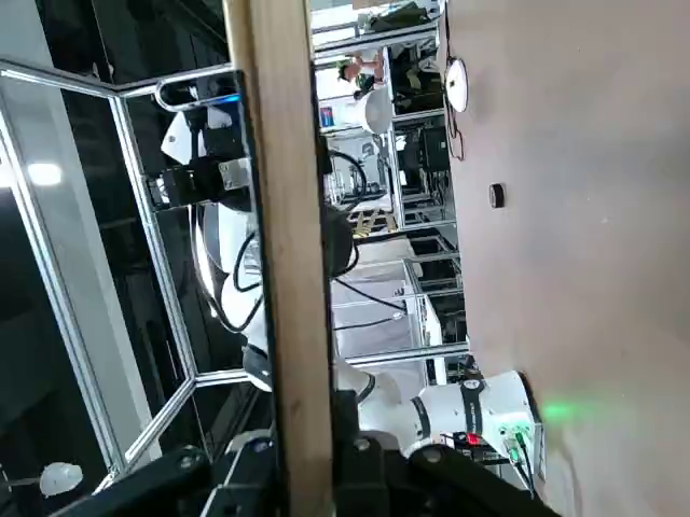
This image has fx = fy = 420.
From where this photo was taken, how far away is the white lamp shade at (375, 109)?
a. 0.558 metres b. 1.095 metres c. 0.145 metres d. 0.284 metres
b.

